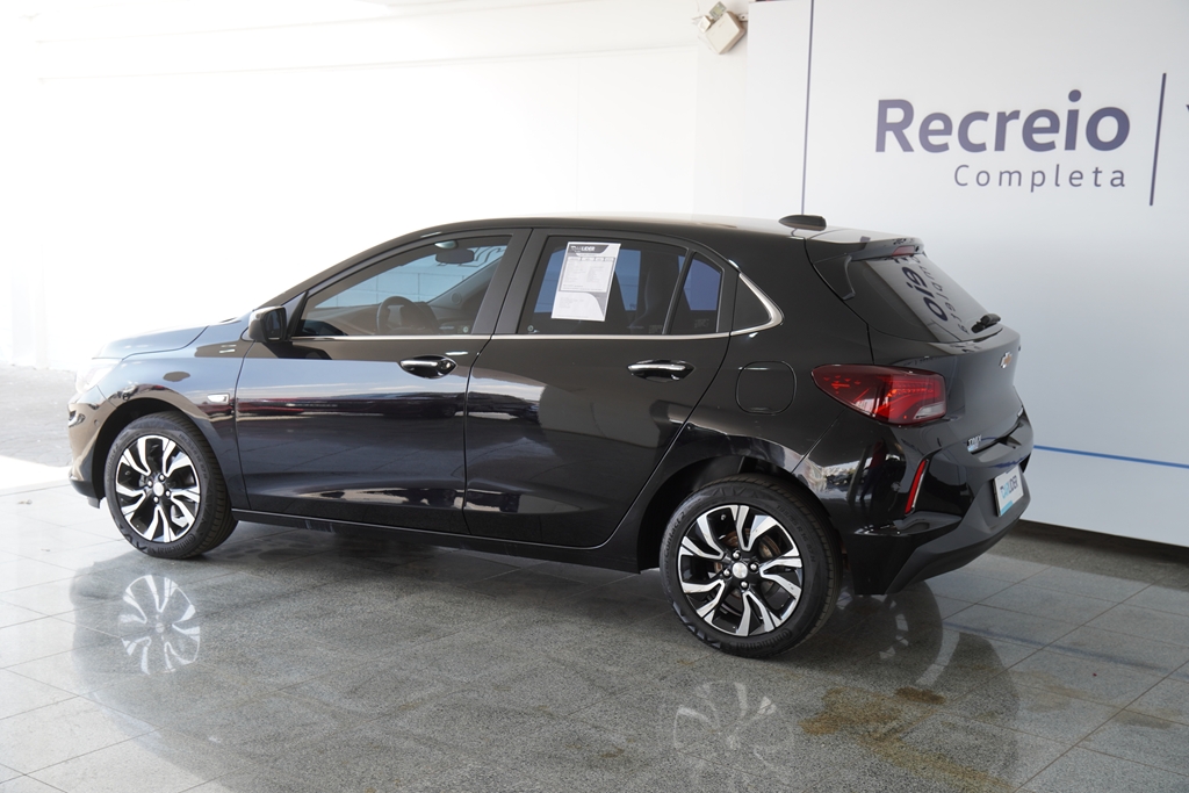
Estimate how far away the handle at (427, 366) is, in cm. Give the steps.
Edge pixels: (398, 363), (456, 363)
Real span ≈ 21.2 cm
Span in pixels = 456 - 398 = 58 px
Focal length ≈ 1390 px
Depth = focal length * real span / span in pixels = 1390 * 21.2 / 58 = 508.1 cm
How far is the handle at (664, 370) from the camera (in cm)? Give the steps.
Edge pixels: (627, 367), (692, 370)
Real span ≈ 22.1 cm
Span in pixels = sqrt((692 - 627)^2 + (370 - 367)^2) = 65 px
Depth = focal length * real span / span in pixels = 1390 * 22.1 / 65 = 472.6 cm
